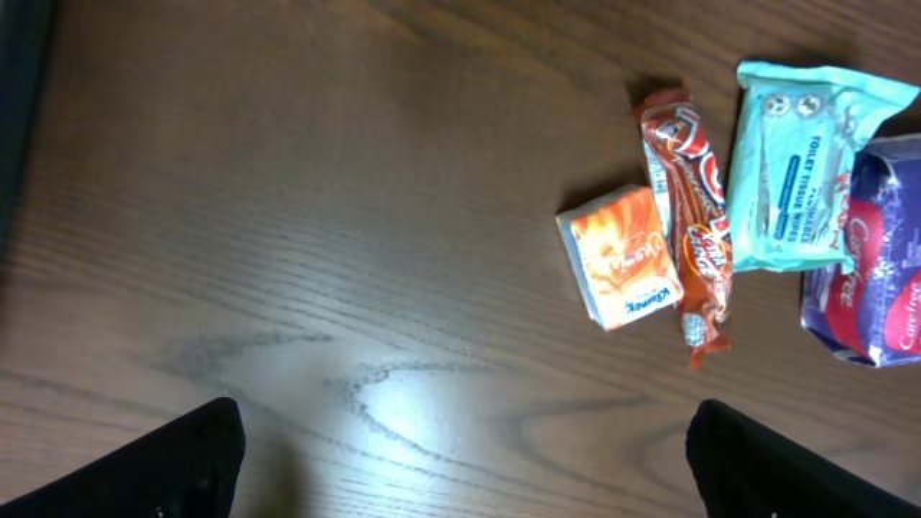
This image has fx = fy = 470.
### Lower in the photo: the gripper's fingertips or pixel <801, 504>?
pixel <801, 504>

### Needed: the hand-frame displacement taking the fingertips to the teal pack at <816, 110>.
right: 7.5 in, up: 1.4 in, forward: 7.4 in

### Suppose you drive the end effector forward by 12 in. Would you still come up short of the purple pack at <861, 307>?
no

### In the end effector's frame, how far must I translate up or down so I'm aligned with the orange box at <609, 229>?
down: 1.1 in

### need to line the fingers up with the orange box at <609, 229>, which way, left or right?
right

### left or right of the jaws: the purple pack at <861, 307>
right

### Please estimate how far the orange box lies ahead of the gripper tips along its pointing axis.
6.7 in

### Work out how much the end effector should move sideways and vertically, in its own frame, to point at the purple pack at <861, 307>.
right: 9.1 in, down: 2.8 in

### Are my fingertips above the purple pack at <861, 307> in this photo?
no

